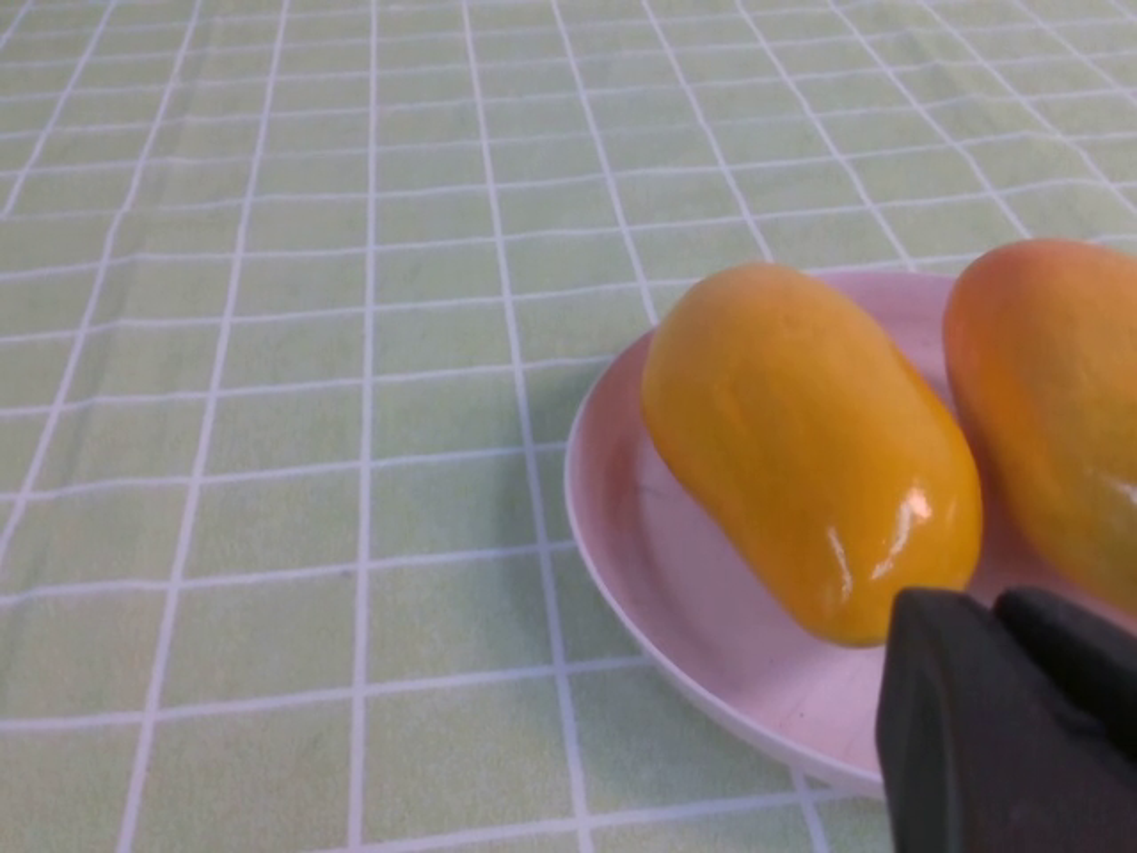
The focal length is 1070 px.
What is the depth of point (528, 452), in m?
0.315
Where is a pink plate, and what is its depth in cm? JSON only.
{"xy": [795, 693], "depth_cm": 24.8}
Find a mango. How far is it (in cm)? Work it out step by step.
Location: (791, 416)
Endpoints: (718, 525), (913, 368)
Size in the image = sqrt((913 - 718)^2 + (525 - 368)^2) = 250 px
True size: about 6.0 cm
Depth = focal length * true size / size in the image = 1070 * 6.0 / 250 = 25.7 cm
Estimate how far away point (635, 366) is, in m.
0.316
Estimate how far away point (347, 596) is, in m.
0.276
